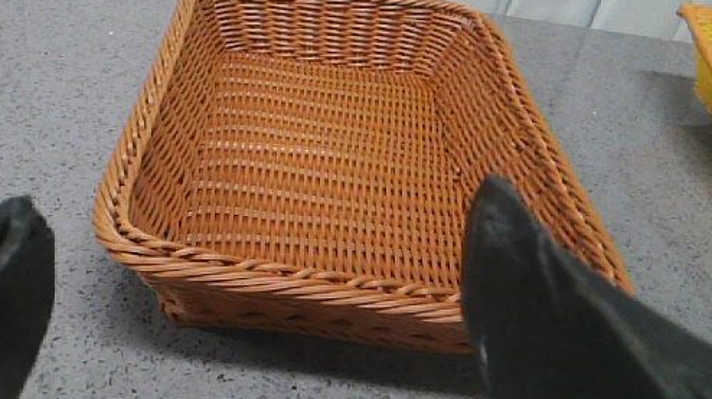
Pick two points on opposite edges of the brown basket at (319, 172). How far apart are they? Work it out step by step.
True span ≈ 24.4 cm
Opposite edges: (120, 138), (581, 188)
Apparent span = √((581 - 120)² + (188 - 138)²) = 464 px
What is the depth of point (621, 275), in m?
0.321
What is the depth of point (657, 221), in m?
0.478
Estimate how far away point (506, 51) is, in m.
0.513
